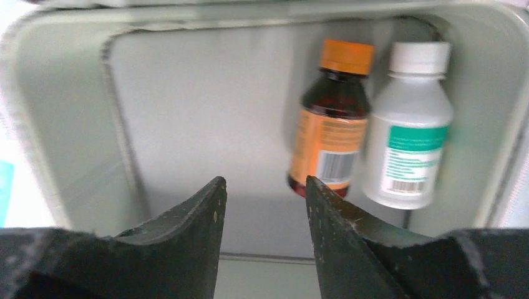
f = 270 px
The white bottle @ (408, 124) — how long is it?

10 cm.

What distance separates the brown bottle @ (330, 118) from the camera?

16 cm.

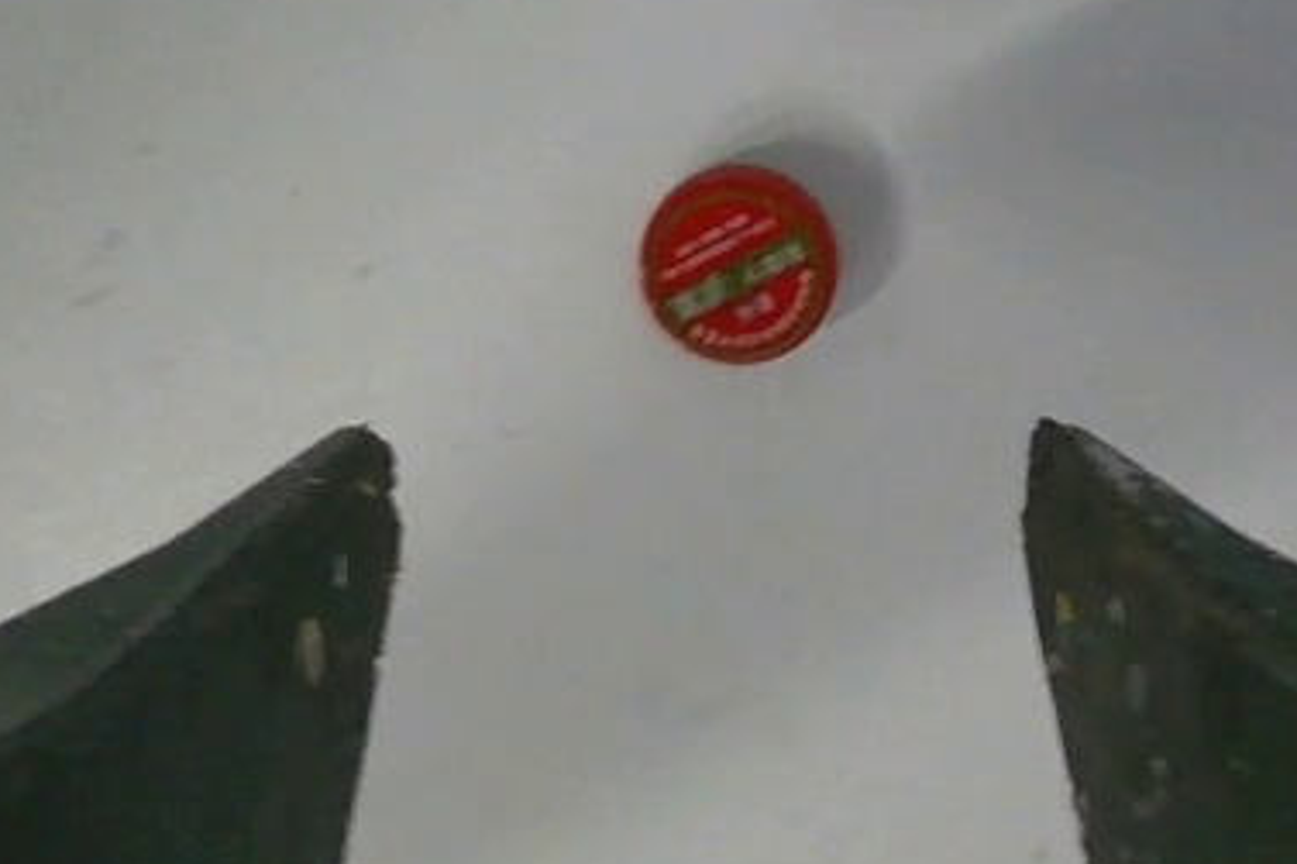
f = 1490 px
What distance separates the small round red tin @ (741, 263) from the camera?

19 cm.

